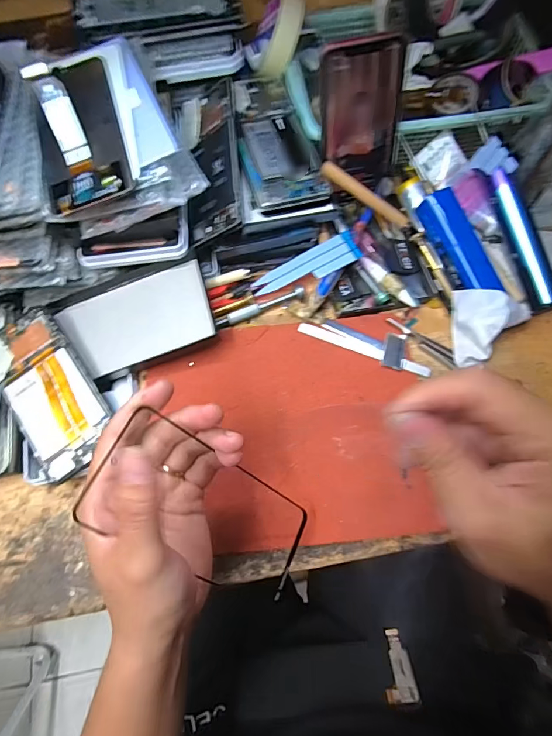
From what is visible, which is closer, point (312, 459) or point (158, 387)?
point (158, 387)

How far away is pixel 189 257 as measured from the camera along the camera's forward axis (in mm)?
394

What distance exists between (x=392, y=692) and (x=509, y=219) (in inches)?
17.25

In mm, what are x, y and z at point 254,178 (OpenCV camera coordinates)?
(-20, -180, 391)

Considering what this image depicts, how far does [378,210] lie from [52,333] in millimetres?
336

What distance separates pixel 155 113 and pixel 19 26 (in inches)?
8.95

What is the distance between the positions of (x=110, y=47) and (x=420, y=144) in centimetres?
31.0

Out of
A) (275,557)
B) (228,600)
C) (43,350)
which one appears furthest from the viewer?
(228,600)

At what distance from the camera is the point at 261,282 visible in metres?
0.423

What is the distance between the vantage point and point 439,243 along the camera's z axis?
39.2cm

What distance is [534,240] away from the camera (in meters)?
0.385

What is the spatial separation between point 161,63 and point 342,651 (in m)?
0.598

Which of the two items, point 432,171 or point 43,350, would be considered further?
point 432,171

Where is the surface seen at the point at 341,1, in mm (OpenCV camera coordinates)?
(71, -398, 448)

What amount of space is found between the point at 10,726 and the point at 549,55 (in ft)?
4.064

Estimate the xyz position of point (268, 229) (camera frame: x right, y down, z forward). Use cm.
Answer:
(-0.7, -13.6, 40.2)

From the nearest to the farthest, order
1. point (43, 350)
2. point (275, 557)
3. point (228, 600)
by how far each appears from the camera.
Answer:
1. point (275, 557)
2. point (43, 350)
3. point (228, 600)

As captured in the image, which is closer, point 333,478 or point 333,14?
point 333,478

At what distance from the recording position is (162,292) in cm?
40.4

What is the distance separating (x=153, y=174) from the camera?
0.323m

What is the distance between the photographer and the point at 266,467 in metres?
0.359

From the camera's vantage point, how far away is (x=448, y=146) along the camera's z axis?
0.426 meters

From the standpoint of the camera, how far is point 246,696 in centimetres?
36.9
